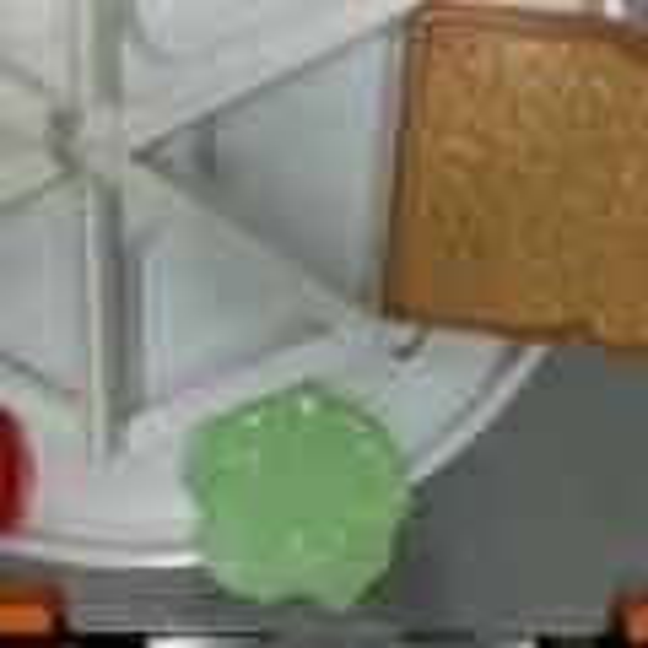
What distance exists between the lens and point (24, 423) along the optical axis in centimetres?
25.5

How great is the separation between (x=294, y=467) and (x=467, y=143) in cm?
11.0

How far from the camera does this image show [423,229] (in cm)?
21.7

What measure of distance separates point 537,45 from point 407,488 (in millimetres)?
130

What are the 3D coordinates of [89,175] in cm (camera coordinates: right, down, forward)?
(-6.6, -4.4, 20.9)

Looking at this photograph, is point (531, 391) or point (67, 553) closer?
point (67, 553)

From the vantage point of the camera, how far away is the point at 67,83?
0.682 feet

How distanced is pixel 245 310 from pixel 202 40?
2.91 inches

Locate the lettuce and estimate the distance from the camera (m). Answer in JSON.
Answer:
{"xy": [299, 494], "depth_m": 0.255}

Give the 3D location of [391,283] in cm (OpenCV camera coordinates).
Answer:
(1.1, -1.8, 22.4)

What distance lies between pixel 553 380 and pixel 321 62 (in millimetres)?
169

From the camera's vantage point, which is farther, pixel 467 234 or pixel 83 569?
pixel 83 569

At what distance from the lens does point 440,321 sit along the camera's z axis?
0.226 metres

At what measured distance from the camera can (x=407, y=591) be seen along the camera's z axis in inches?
15.08

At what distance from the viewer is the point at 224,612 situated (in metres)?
0.388

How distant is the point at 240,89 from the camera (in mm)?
205

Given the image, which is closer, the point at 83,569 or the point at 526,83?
the point at 526,83

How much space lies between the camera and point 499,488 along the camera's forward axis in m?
0.360
